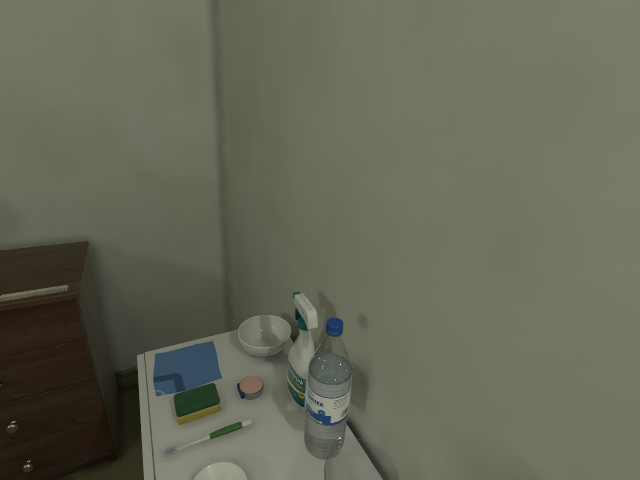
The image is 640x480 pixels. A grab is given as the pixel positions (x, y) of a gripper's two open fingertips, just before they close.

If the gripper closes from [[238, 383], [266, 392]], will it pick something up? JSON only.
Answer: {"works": true}

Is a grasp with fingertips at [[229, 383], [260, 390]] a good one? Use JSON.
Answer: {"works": false, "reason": "finger_hits_object"}

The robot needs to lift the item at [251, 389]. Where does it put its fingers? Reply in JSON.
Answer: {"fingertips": [[232, 391], [268, 387]]}

